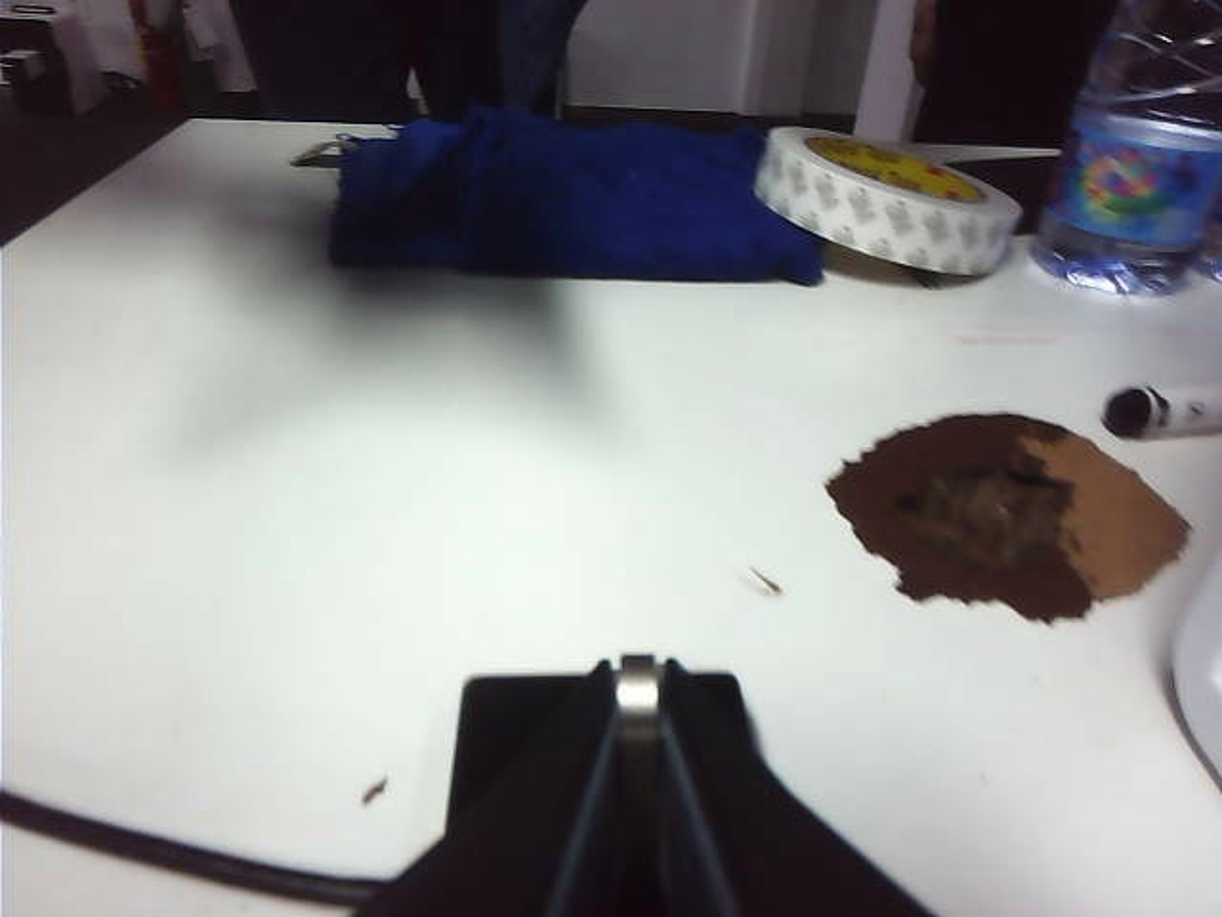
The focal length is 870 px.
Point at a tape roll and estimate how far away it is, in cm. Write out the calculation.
Pixel: (890, 199)
Opposite edges: (761, 163), (1010, 238)
Size in pixels = sqrt((1010 - 761)^2 + (238 - 163)^2) = 260 px
Real size ≈ 10.6 cm
Distance from the camera = focal length * real size / size in pixels = 870 * 10.6 / 260 = 35.5 cm
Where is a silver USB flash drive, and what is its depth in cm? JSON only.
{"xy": [636, 673], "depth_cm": 9.4}
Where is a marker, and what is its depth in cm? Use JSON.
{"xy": [1163, 407], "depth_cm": 26.3}
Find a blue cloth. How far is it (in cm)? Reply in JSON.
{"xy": [573, 190], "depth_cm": 37.5}
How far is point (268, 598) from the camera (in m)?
0.193
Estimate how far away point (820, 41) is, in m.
3.152
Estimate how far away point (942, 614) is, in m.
0.201
